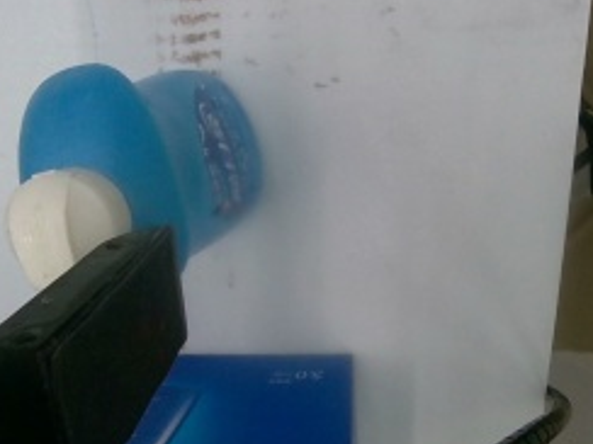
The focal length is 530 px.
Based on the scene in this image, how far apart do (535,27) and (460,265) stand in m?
0.158

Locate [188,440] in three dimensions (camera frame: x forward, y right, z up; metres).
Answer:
(0.286, -0.056, -0.115)

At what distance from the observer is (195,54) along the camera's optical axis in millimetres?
332

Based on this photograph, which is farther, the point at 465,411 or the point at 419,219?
the point at 465,411

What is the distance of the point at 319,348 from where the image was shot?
37.0cm

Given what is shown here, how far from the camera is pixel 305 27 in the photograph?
1.055ft

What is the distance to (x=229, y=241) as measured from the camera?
359mm

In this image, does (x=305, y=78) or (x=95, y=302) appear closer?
(x=95, y=302)

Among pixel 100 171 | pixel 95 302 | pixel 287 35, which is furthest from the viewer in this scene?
pixel 287 35

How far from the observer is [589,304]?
1.554 ft

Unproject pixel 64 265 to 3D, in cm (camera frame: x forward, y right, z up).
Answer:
(15.4, -6.4, -1.2)

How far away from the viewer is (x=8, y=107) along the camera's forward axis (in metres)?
0.353

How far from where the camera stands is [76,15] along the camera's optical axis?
0.335 m

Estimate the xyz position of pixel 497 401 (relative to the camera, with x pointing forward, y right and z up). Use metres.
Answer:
(0.367, 0.145, -0.129)

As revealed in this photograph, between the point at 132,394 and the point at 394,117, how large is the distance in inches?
10.89

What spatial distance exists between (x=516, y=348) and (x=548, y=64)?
193mm

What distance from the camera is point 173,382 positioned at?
345 mm

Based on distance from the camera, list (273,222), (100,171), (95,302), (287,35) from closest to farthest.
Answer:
(95,302)
(100,171)
(287,35)
(273,222)

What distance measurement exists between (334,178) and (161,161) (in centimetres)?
16.9

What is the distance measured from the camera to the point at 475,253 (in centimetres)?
34.4

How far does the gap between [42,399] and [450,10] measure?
313mm

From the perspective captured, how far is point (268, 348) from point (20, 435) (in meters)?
0.314

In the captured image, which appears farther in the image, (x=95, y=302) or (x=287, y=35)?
(x=287, y=35)
